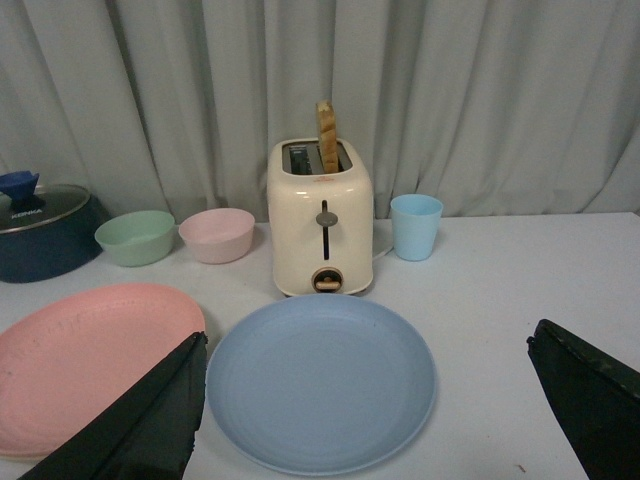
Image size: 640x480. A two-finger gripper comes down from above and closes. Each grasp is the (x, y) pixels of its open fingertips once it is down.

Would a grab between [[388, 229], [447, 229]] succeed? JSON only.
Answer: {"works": true}

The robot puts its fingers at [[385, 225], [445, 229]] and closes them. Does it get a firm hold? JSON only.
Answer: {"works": true}

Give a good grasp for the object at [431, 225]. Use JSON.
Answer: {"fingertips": [[383, 226], [445, 231]]}

